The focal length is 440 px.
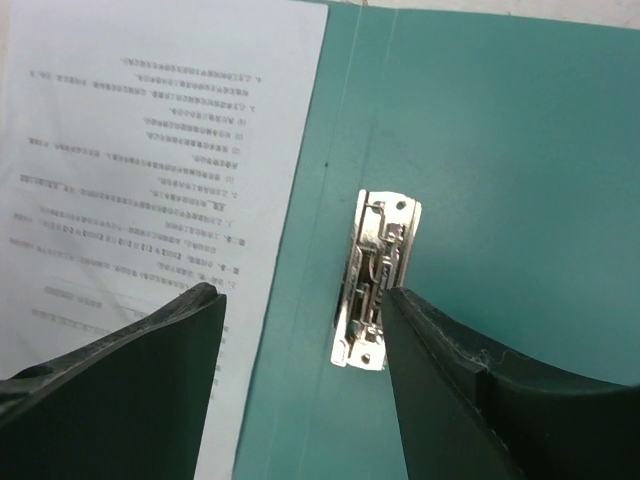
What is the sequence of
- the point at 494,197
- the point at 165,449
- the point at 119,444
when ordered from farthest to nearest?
1. the point at 494,197
2. the point at 165,449
3. the point at 119,444

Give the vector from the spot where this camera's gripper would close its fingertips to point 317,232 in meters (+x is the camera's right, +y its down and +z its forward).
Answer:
(0.005, -0.022, 0.106)

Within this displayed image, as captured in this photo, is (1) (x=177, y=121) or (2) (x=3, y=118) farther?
(2) (x=3, y=118)

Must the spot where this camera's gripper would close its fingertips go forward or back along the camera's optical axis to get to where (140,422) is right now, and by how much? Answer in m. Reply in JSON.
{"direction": "back", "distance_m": 0.070}

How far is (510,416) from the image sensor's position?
0.056 m

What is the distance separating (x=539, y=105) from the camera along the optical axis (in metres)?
0.234

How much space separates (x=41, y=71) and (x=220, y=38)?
5.18 inches

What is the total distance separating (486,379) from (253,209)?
20.9cm

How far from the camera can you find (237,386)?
26.4cm

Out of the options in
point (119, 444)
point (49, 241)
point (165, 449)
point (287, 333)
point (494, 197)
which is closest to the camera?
point (119, 444)

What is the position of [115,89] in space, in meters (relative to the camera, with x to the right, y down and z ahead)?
(-0.134, -0.099, 0.279)

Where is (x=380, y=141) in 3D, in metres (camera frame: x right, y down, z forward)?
(0.034, -0.056, 0.249)

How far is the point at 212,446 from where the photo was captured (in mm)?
267

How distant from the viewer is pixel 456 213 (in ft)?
0.794

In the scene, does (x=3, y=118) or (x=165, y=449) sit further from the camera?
(x=3, y=118)

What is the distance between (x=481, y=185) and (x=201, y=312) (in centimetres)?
17.7

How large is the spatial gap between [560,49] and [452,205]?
0.100 meters

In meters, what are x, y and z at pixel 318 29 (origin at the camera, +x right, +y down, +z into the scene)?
(-0.001, -0.124, 0.255)

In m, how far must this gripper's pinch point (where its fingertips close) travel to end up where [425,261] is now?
0.116

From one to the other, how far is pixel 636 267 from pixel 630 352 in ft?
0.145

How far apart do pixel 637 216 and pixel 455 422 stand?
0.210 m

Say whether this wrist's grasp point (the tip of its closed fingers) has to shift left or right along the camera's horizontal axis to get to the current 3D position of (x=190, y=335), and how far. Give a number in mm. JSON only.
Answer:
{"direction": "left", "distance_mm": 27}

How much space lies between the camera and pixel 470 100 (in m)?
0.240

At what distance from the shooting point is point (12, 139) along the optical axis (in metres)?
0.293

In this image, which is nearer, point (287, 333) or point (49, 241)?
point (287, 333)

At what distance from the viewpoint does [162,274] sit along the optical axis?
273 millimetres

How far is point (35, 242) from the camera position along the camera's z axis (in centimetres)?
29.0
